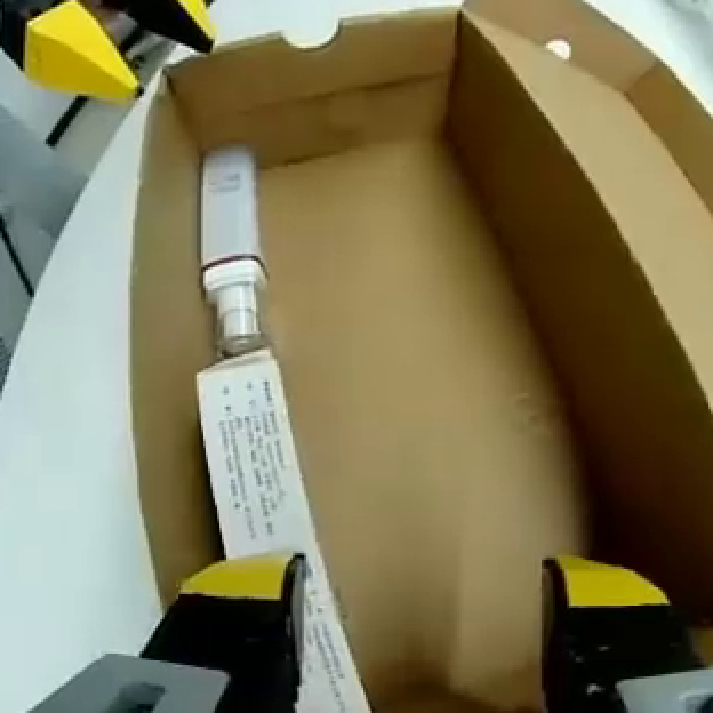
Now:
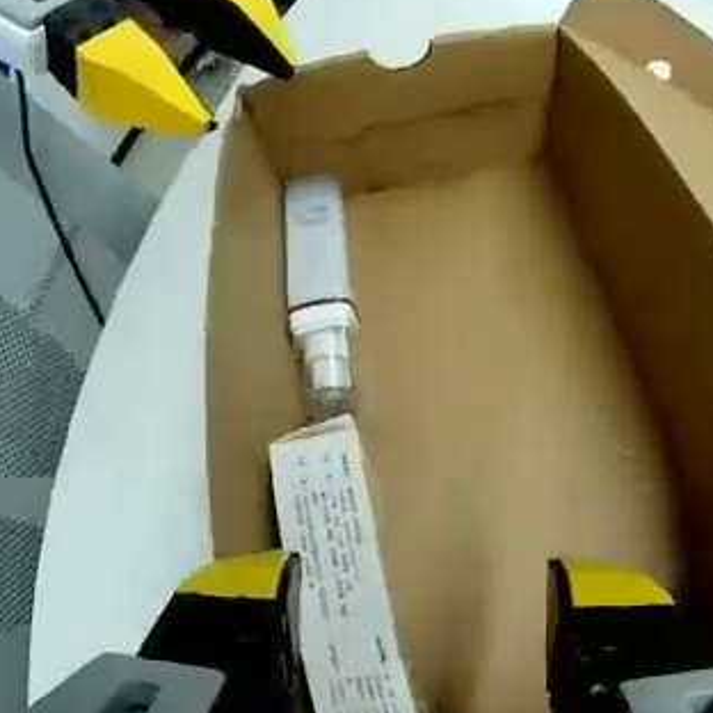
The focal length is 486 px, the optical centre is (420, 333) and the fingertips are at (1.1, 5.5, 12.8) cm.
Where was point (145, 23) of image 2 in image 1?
[86, 3]
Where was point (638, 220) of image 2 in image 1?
[527, 182]
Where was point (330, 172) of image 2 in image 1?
[245, 144]
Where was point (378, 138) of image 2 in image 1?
[290, 113]
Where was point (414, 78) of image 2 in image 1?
[324, 57]
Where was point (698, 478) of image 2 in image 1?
[598, 428]
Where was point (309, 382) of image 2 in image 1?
[221, 334]
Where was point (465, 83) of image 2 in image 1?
[371, 61]
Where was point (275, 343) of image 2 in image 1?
[190, 299]
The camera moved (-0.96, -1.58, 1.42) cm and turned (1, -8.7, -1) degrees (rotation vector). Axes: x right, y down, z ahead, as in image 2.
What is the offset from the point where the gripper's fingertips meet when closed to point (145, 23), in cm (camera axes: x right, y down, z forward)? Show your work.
Match in image 1: (86, 3)
Lens distortion: too large to triangulate
Depth by eye ~ 13.7 cm
Right of the camera ~ -10.7 cm
Down from the camera ~ -12.0 cm
Offset = (right, down, depth) - fingertips = (-10.7, -12.0, 13.7) - (1.1, 5.5, 12.8) = (-11.8, -17.5, 0.9) cm
Between the fingers? no
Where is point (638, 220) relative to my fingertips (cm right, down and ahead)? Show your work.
Match in image 1: (527, 182)
Lens distortion: noticeable, but triangulation still works here
With the camera's turn undone = (527, 182) rotated by (-1, 8.7, 1) degrees = (610, 187)
Shift in y = 187 - 220 = -33 px
Pixels from centre = 187 - 333 = -146 px
Depth = (focal length * move down - pixels from centre * move ahead) / shift = (486 * (-1.58) - (-146) * 1.42) / (-33) = (-767.88 - (-207.32)) / (-33) = -560.56 / (-33) = 17.0 cm
Right of the camera ~ 8.4 cm
Down from the camera ~ -4.4 cm
Offset = (right, down, depth) - fingertips = (8.4, -4.4, 17.0) - (1.1, 5.5, 12.8) = (7.3, -9.9, 4.2) cm
Between the fingers? no
